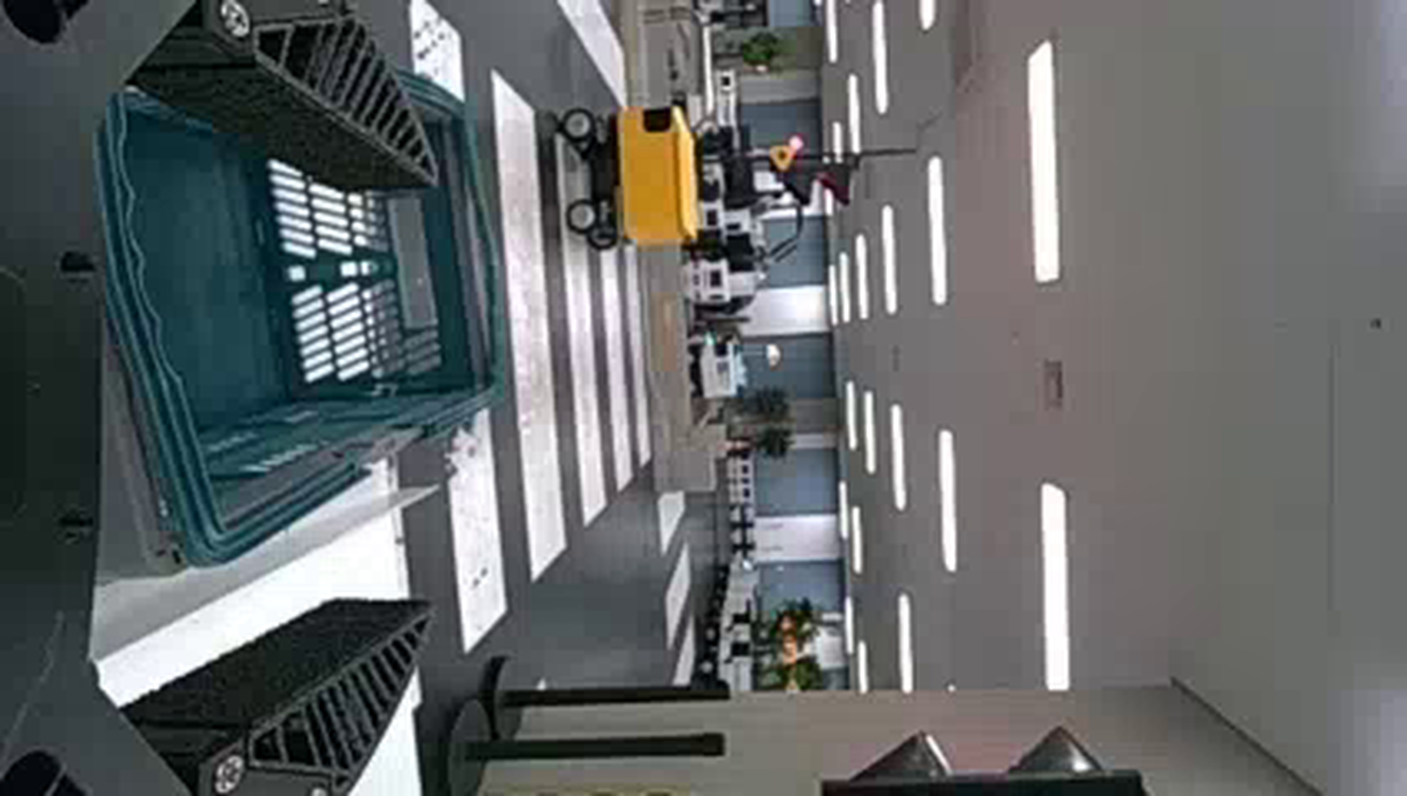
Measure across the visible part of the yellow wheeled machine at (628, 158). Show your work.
Physical size ≈ 71.8 cm
Opposite edges: (626, 112), (632, 241)
Size in pixels = √((632 - 626)² + (241 - 112)²) = 129 px
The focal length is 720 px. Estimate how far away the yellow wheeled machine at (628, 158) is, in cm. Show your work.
Depth = focal length · physical size / size in pixels = 720 · 71.8 / 129 = 400.7 cm
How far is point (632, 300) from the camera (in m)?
5.97
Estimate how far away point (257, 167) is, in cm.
49.1
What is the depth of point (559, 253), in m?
3.91
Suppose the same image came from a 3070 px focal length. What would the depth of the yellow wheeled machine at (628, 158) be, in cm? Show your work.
Depth = focal length · physical size / size in pixels = 3070 · 71.8 / 129 = 1708.7 cm
